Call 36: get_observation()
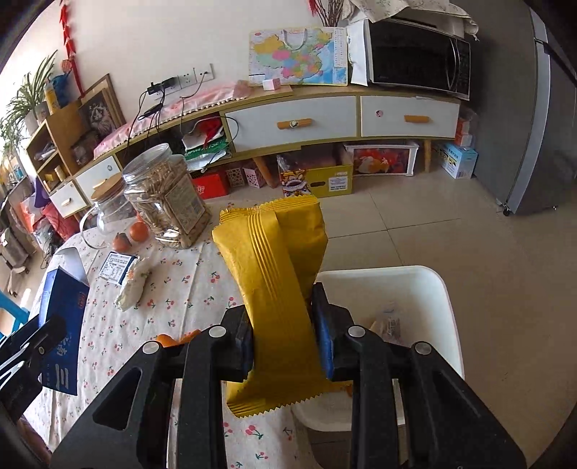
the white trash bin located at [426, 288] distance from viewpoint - 30 cm
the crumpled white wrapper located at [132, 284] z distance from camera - 26 cm
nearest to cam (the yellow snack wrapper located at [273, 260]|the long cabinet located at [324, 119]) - The yellow snack wrapper
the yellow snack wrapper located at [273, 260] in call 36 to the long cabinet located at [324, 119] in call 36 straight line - 76 cm
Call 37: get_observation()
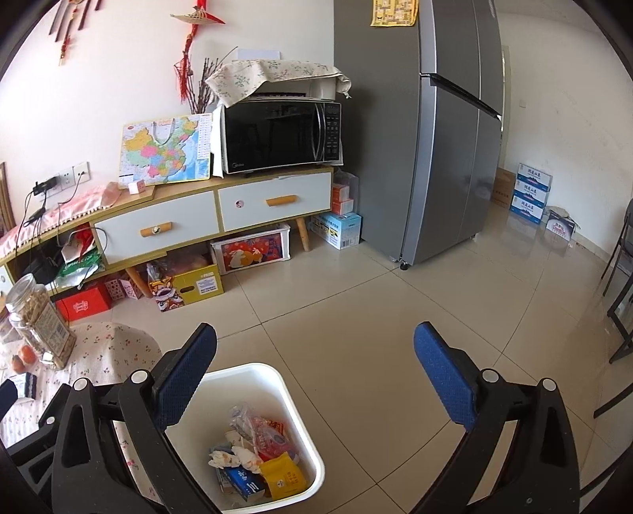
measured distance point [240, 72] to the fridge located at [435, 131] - 68 cm
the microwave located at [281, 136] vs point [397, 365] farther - The microwave located at [281, 136]
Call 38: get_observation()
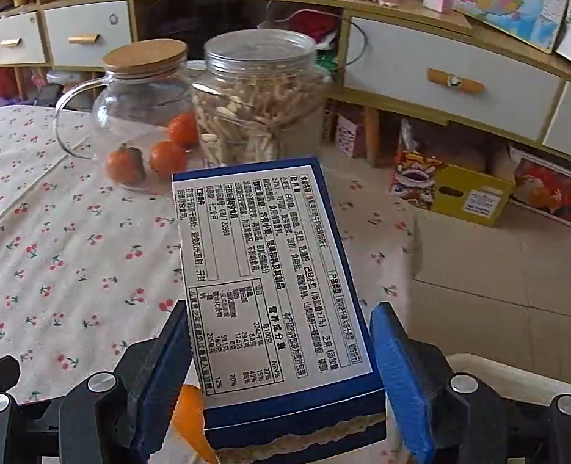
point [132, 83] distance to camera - 30 cm
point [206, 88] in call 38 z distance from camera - 26 cm
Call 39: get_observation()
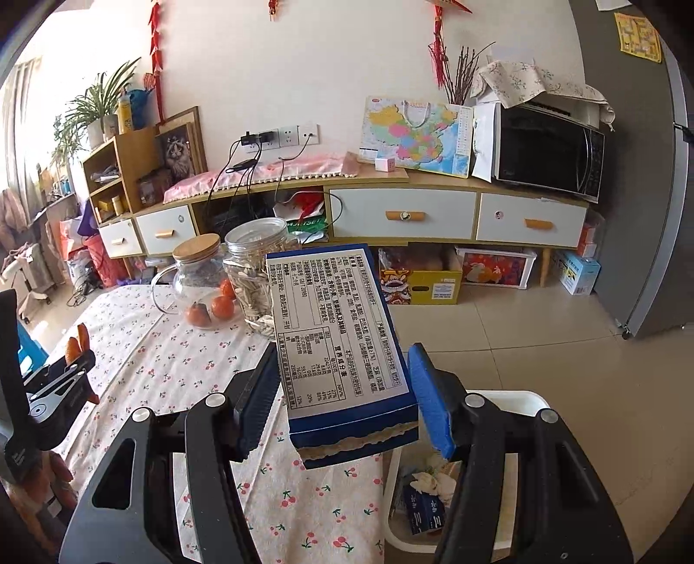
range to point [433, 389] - 8 cm
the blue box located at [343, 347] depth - 11 cm
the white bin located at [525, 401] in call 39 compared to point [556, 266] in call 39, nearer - The white bin located at [525, 401] in call 39
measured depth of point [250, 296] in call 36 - 9 cm
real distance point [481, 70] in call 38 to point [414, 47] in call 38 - 15 cm
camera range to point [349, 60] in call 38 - 74 cm
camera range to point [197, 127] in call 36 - 77 cm
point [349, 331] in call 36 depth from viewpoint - 8 cm
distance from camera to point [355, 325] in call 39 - 12 cm
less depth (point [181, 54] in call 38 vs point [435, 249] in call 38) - Point [181, 54] in call 38
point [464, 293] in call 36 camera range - 49 cm
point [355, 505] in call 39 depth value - 18 cm
